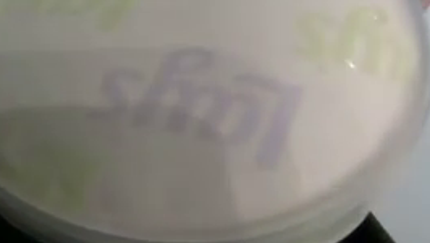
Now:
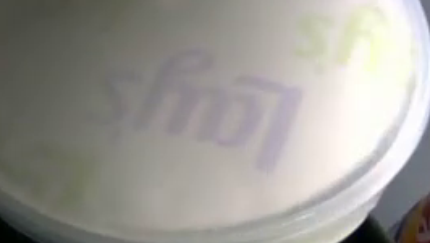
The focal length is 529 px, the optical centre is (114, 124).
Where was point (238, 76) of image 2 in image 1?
moved
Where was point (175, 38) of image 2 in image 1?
moved
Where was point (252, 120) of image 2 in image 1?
moved
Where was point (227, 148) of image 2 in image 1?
moved
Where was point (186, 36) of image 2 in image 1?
moved
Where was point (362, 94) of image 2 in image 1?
moved
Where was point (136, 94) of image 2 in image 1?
moved
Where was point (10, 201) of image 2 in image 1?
on the gripper
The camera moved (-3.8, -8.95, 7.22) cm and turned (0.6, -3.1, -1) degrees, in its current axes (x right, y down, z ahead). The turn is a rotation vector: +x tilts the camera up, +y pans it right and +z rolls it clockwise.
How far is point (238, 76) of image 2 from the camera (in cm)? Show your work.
Match in image 1: it moved, so can't triangulate
Estimated depth ≈ 6.6 cm
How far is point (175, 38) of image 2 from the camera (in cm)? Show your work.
Match in image 1: it moved, so can't triangulate
Estimated depth ≈ 6.7 cm
